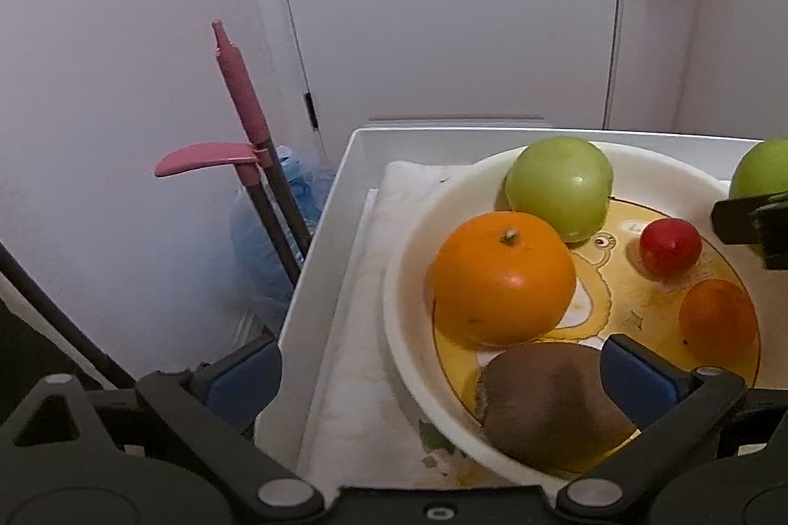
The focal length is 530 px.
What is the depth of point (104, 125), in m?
0.656
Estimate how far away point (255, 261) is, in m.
0.885
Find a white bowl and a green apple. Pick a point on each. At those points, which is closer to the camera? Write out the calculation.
White bowl: pixel (659, 182), depth ≈ 28.4 cm
Green apple: pixel (558, 179), depth ≈ 24.8 cm
Compare the depths: 24.8 < 28.4
Closer: green apple
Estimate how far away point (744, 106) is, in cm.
86.8
